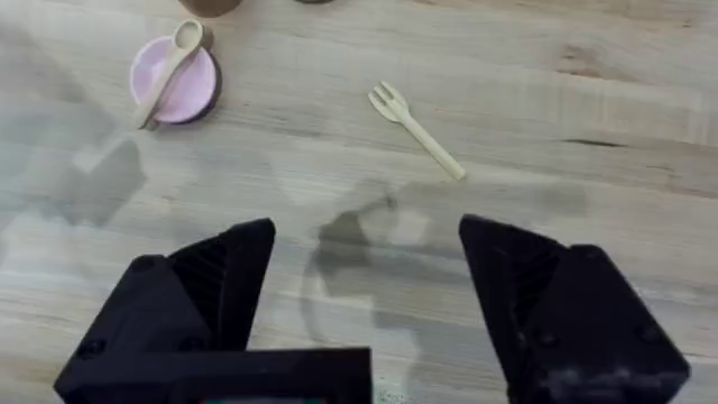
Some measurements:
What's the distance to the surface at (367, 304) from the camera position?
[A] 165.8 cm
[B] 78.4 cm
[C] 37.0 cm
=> [C]
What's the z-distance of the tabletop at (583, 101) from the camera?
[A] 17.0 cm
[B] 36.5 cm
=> [B]
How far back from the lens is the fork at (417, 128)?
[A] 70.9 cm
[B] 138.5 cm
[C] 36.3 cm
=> [C]
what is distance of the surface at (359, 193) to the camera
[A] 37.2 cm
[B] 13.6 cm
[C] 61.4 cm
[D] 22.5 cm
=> [A]
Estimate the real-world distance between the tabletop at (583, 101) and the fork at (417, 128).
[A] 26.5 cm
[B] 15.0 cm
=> [B]
